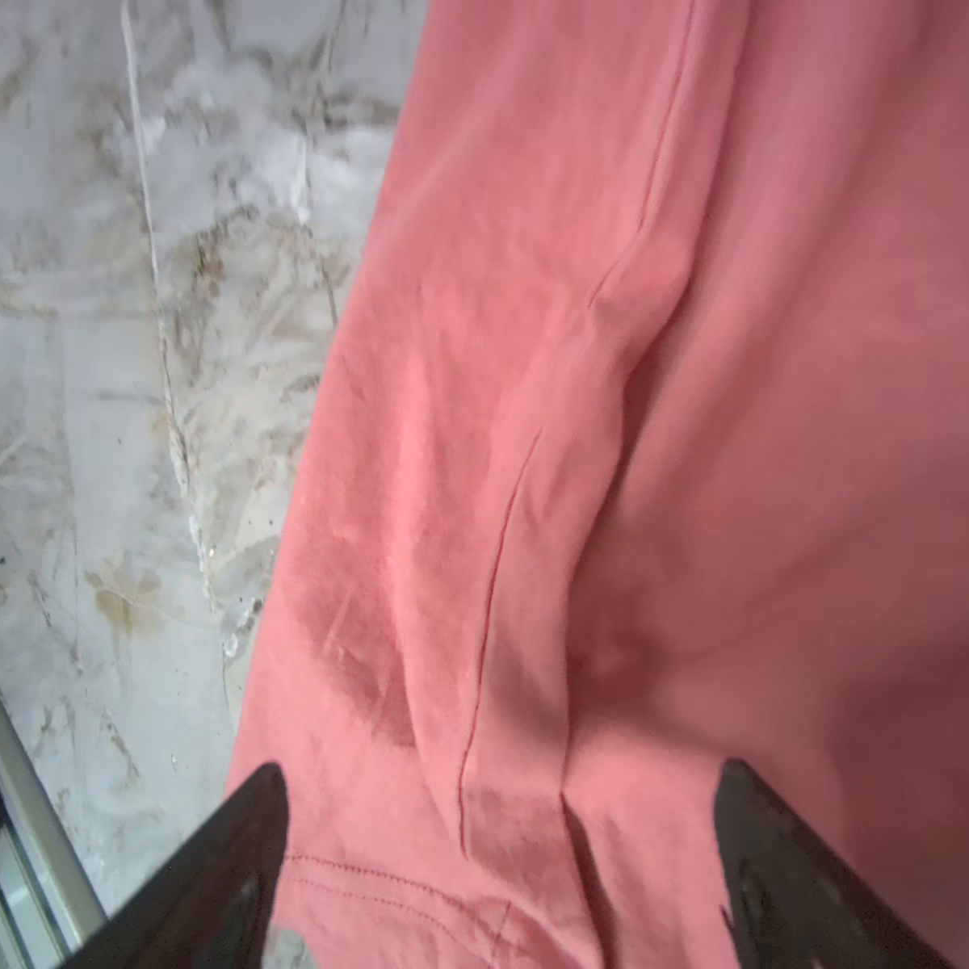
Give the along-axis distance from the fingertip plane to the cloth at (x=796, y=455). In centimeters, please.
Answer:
4.9 cm
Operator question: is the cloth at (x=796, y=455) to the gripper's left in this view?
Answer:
no
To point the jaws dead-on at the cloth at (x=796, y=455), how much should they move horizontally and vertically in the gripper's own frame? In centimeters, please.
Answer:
right by 6.7 cm, up by 3.7 cm
